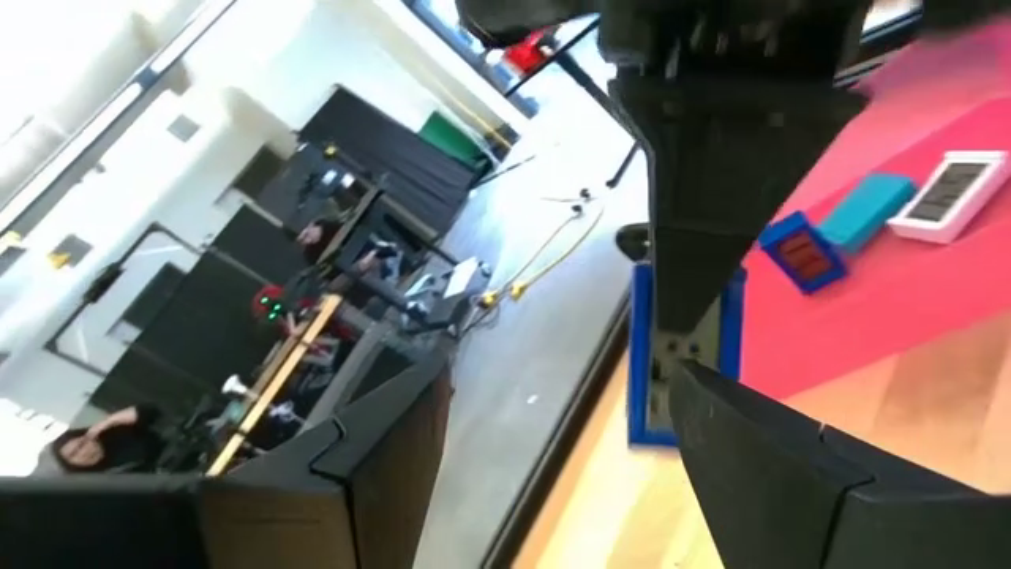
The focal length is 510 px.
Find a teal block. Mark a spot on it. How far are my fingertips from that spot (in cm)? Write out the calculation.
Where the fingertips would meet: at (557, 379), depth ≈ 11.0 cm
Teal block: at (879, 196), depth ≈ 35.9 cm
Ahead = object depth - fingertip depth = 35.9 - 11.0 = 24.9 cm
Right of the fingertips ≈ 25.2 cm
Down from the fingertips ≈ -8.5 cm
Total distance = sqrt(ahead^2 + right^2 + down^2) = sqrt(24.9^2 + 25.2^2 + (-8.5)^2) = 36.4 cm
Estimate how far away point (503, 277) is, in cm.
331.5
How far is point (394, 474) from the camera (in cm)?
7.3
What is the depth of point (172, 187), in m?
4.07
